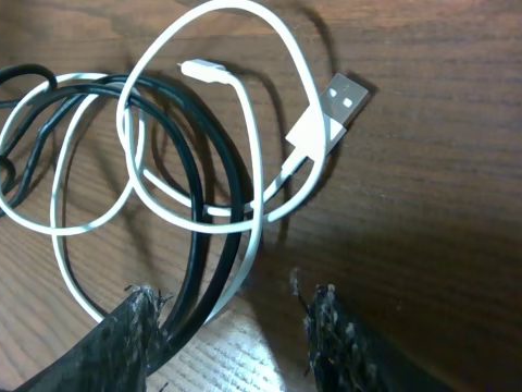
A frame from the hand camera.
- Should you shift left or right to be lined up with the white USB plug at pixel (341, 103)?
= right
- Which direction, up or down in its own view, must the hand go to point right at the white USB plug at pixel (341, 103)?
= up
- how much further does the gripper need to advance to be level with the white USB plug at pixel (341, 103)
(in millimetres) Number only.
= 39
